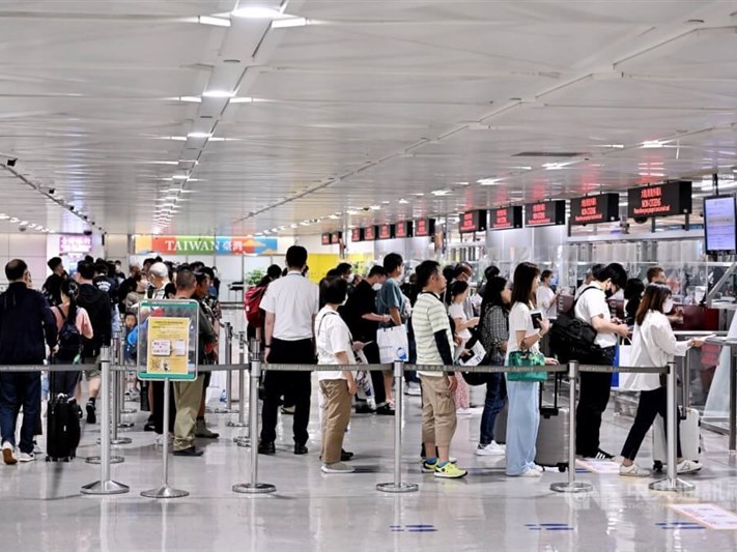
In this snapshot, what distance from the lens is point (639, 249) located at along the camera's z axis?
20656 millimetres

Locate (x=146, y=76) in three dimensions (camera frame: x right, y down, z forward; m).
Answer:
(-1.78, -1.61, 9.53)

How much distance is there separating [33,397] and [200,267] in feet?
20.5

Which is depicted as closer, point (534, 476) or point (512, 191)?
point (534, 476)

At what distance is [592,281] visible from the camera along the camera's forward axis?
38.0ft

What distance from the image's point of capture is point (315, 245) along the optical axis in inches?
2308

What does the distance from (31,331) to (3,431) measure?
38.4 inches

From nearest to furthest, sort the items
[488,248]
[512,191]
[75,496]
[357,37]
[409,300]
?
[357,37]
[75,496]
[409,300]
[512,191]
[488,248]

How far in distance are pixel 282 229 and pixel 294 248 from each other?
34775 mm

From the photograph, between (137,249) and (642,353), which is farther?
(137,249)

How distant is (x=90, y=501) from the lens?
921cm

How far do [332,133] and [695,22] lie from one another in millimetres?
6749

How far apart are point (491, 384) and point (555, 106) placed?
277 centimetres

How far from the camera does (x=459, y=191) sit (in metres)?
22.9

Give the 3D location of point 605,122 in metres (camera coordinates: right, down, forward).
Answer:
(2.48, -1.60, 12.30)

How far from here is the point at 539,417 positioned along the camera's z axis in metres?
10.7

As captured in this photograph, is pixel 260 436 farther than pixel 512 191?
No

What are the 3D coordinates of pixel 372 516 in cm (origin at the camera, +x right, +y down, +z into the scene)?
(3, 178, 876)

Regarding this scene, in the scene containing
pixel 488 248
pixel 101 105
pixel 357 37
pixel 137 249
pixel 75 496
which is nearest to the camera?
pixel 357 37

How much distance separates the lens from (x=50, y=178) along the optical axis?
20546 mm

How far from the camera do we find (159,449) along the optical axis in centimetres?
1195

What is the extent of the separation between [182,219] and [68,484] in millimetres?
27078

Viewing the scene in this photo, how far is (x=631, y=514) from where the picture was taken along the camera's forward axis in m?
8.97
